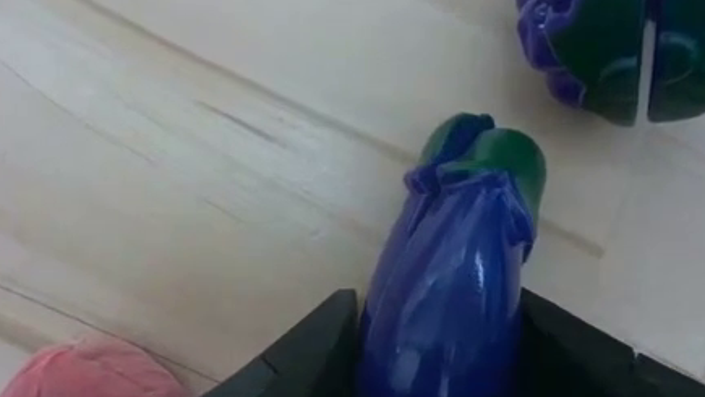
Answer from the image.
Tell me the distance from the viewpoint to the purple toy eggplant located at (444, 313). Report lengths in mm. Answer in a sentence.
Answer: From where the picture was taken, the purple toy eggplant located at (444, 313) is about 82 millimetres away.
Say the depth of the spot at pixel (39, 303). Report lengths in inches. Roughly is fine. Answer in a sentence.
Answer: The distance between the lens and the spot at pixel (39, 303) is 4 inches.
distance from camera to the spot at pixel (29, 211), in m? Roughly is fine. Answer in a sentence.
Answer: In this image, the depth of the spot at pixel (29, 211) is roughly 0.12 metres.
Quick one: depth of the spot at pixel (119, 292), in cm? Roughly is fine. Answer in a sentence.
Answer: Measured from the camera, the spot at pixel (119, 292) is 11 centimetres away.
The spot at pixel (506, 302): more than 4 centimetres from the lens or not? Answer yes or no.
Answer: yes
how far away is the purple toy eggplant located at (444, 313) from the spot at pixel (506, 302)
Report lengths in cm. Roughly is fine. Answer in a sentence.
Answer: Measured in 3D, the distance from the spot at pixel (506, 302) to the purple toy eggplant located at (444, 313) is 1 centimetre.
